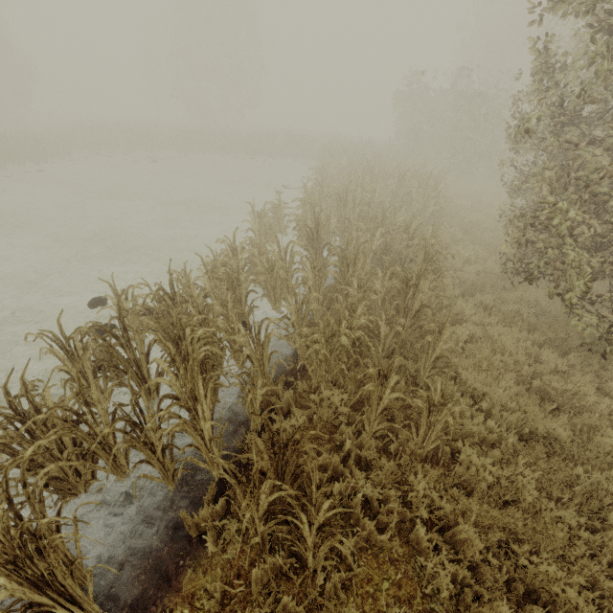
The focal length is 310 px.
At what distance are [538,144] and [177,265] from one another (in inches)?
389

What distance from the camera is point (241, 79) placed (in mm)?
34938

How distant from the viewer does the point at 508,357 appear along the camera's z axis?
5.38m

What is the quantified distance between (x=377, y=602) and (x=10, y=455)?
4.03 meters

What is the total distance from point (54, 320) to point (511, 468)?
954cm

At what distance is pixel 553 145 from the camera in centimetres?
486

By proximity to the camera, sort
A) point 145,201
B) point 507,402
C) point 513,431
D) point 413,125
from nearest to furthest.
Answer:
point 513,431, point 507,402, point 145,201, point 413,125

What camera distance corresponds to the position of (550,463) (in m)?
3.89

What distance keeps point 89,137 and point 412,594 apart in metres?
31.4

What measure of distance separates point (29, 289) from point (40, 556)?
8398 millimetres

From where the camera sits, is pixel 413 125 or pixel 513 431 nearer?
pixel 513 431

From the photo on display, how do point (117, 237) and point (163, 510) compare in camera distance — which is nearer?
point (163, 510)

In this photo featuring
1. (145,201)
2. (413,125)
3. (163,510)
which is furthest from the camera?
(413,125)

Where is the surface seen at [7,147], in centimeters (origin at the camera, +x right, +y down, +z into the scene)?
(-1855, -983, 1900)

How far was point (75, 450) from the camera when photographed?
336cm

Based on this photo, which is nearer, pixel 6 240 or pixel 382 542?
pixel 382 542

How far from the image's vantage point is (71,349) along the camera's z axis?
14.1 ft

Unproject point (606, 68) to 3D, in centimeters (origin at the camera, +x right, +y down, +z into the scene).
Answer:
(379, -300, 387)

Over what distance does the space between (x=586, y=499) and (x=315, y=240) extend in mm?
6848

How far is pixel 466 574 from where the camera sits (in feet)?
9.91

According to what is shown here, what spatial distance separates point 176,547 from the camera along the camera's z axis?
338 centimetres

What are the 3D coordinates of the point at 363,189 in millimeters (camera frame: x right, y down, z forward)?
(2144, -4414, 11531)
